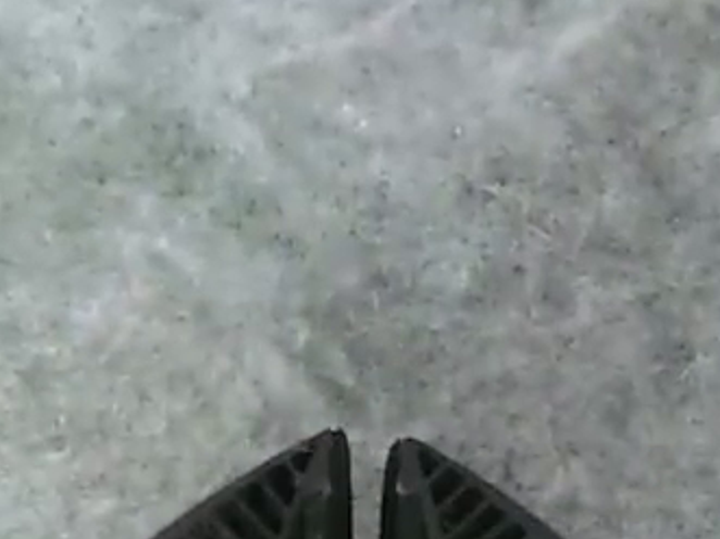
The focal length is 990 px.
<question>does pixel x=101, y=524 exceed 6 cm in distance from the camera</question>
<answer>Yes.</answer>
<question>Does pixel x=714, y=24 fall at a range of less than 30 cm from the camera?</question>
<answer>Yes.</answer>
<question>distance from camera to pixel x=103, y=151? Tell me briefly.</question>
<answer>Pixel x=103, y=151 lies at roughly 13.5 cm from the camera.</answer>
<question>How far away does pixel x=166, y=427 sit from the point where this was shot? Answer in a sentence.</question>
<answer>The estimated depth of pixel x=166, y=427 from the camera is 13.3 cm.</answer>
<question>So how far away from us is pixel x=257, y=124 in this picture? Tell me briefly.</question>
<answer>The depth of pixel x=257, y=124 is 13.7 cm.</answer>
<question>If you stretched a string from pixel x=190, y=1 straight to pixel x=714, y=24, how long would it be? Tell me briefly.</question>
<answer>As the crow flies, pixel x=190, y=1 to pixel x=714, y=24 is 7.4 cm.</answer>
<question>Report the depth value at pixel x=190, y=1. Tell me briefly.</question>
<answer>Judging by eye, pixel x=190, y=1 is 13.7 cm from the camera.</answer>
